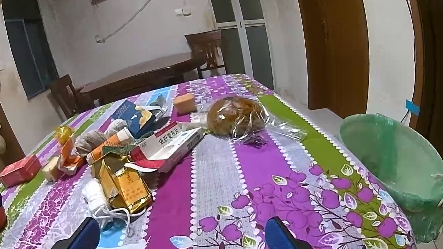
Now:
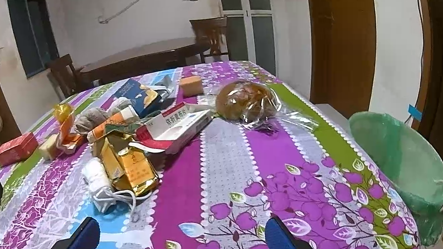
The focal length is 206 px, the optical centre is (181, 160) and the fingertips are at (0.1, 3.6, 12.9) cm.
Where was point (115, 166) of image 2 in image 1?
[111, 186]
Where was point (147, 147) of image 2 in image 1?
[141, 167]
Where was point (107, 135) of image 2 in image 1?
[104, 157]
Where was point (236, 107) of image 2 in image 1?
[225, 123]
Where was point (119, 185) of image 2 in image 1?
[115, 203]
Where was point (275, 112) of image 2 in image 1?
[264, 125]
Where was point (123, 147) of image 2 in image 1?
[120, 168]
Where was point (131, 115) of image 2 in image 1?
[126, 136]
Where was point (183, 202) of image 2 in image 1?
[174, 217]
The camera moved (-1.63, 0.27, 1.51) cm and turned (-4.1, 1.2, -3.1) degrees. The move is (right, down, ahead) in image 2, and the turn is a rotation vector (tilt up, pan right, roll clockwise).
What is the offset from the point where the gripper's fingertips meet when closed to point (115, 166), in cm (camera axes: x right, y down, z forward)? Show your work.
In image 1: (111, 186)
Lens distortion: small
Corrected for the turn = (111, 186) rotated by (4.1, -1.2, 3.1) degrees = (106, 167)
Shift in x = 106 - 115 = -9 px, too small to triangulate
Estimated depth ≈ 20.7 cm
Right of the camera ≈ -6.9 cm
Down from the camera ≈ 0.6 cm
Offset = (right, down, depth) - fingertips = (-6.9, 0.6, 20.7) - (0.1, 3.6, 12.9) = (-7.0, -3.0, 7.8) cm
Between the fingers? no
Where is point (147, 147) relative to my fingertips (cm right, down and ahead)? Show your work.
In image 1: (141, 167)
Lens distortion: too large to triangulate
Estimated depth ≈ 24.4 cm
Right of the camera = (x - centre x) × depth / focal length = (147 - 181) × 24.4 / 206 = -4.0 cm
Down from the camera = (y - centre y) × depth / focal length = (147 - 160) × 24.4 / 206 = -1.5 cm
Offset = (right, down, depth) - fingertips = (-4.0, -1.5, 24.4) - (0.1, 3.6, 12.9) = (-4.1, -5.1, 11.5) cm
Between the fingers? no
